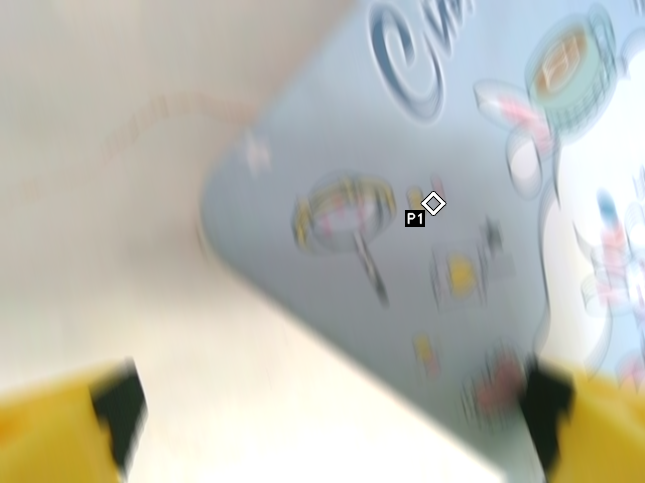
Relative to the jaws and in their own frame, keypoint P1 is 22 millimetres to the right, 42 millimetres up and 12 millimetres forward.
